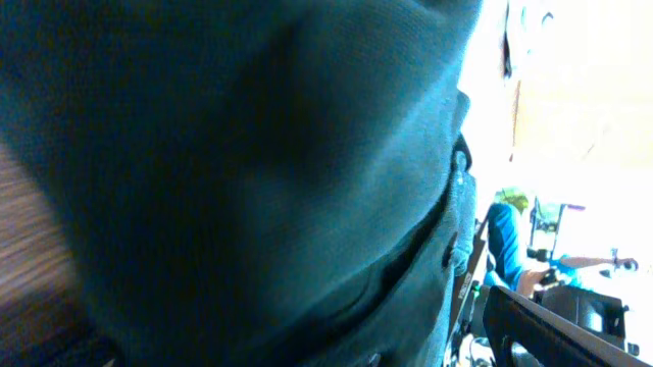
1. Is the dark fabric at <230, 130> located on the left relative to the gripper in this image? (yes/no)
yes
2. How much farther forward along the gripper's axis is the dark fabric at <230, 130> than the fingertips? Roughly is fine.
1 cm
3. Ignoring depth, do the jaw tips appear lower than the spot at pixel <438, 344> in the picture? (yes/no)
no
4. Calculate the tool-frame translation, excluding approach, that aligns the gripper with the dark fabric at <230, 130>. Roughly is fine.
left: 2 cm, then up: 5 cm
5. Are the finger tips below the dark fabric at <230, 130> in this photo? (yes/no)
yes
